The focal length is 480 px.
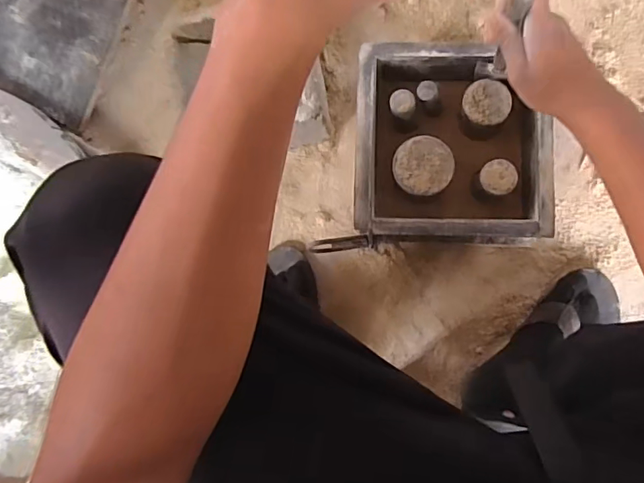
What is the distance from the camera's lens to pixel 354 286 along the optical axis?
720 millimetres

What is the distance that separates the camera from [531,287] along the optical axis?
2.189 feet

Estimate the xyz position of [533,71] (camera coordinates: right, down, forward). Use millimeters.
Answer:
(187, -150, 401)

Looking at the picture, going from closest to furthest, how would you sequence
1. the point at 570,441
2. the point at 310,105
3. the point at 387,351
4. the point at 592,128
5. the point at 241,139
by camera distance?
the point at 241,139
the point at 570,441
the point at 592,128
the point at 310,105
the point at 387,351

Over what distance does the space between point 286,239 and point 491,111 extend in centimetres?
34.3

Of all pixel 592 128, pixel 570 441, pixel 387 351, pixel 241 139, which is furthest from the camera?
pixel 387 351

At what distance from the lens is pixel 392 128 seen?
66.1 cm

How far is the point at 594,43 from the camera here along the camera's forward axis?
0.657 metres

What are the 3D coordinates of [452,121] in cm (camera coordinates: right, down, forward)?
(18.3, -16.8, 64.8)

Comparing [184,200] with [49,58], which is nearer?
[184,200]

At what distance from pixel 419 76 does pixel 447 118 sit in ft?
0.229

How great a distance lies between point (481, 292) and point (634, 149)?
36.0cm

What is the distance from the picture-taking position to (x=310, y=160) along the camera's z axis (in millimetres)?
721

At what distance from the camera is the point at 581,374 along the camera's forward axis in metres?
0.474

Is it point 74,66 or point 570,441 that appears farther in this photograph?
point 74,66

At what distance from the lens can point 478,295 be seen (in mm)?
681

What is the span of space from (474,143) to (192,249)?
530 millimetres

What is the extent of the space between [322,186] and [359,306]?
0.187 m

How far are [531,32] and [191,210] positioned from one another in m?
0.341

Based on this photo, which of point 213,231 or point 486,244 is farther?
point 486,244

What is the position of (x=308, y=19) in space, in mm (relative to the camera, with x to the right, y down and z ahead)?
(-5, -94, 200)

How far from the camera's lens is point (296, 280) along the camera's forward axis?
0.715 m

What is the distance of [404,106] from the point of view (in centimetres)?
58.6
